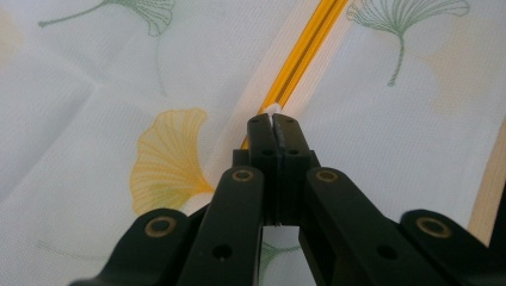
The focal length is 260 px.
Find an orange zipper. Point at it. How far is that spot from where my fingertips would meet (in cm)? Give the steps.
Where the fingertips would meet: at (264, 131), depth ≈ 10.8 cm
Orange zipper: at (304, 54), depth ≈ 12.5 cm
Forward = object depth − fingertip depth = 12.5 − 10.8 = 1.7 cm
Right of the fingertips ≈ 2.0 cm
Down from the fingertips ≈ -3.9 cm
Total distance = √(forward² + right² + down²) = √(1.7² + 2.0² + (-3.9)²) = 4.7 cm
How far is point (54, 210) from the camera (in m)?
0.102
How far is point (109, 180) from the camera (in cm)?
10.6
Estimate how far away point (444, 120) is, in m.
0.127
